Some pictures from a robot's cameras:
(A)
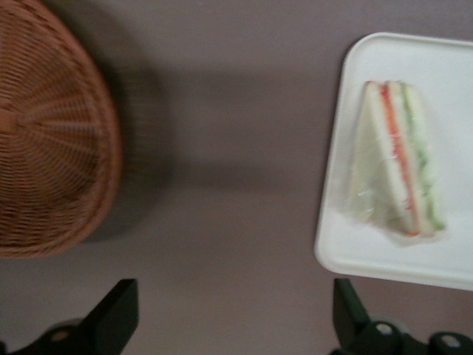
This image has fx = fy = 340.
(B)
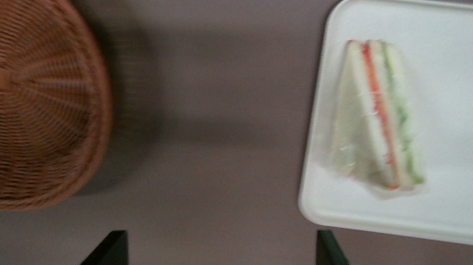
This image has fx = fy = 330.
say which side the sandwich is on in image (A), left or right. right
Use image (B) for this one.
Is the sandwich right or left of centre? right
